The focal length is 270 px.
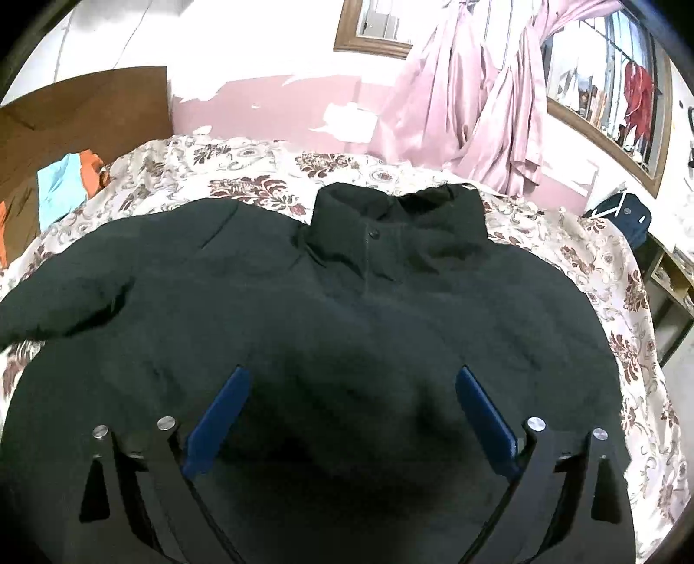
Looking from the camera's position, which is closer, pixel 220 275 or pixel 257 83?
pixel 220 275

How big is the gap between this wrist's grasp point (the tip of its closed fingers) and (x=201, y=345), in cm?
11.7

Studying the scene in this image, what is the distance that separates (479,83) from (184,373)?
112.7 centimetres

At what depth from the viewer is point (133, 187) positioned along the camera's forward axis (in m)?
0.62

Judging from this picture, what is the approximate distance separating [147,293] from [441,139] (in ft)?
3.28

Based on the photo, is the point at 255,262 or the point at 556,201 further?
the point at 556,201

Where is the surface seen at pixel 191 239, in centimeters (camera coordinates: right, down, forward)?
(-17.3, -6.0, 25.7)

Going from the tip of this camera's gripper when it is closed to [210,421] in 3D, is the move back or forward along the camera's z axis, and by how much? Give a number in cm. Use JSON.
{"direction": "back", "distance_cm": 5.0}

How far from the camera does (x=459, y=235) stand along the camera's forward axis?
0.29 m

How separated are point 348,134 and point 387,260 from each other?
0.88 metres

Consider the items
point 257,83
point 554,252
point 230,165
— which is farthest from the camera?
point 257,83

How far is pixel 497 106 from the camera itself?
2.244 feet

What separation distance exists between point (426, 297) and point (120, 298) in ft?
0.95

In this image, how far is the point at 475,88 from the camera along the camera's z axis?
0.67 m

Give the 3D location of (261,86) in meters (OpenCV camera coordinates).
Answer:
(-0.372, -0.887, 0.854)

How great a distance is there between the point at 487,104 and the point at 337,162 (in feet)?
2.02

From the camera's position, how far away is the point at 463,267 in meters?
0.28

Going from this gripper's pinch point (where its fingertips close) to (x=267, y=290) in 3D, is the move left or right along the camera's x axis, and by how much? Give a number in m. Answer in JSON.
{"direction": "left", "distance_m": 0.072}

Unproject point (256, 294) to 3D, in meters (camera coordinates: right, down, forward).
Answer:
(-0.078, 0.001, 0.221)

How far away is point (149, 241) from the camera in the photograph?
0.23 metres

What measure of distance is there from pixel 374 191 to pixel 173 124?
54.34 inches

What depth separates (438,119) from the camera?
78.0 cm

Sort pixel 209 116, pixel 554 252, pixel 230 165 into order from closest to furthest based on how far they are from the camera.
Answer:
pixel 554 252, pixel 230 165, pixel 209 116

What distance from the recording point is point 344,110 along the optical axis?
0.88m

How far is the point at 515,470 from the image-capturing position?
0.05m

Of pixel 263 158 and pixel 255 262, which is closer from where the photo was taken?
pixel 255 262

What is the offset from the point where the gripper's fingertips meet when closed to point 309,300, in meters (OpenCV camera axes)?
(-0.034, -0.031, 0.093)
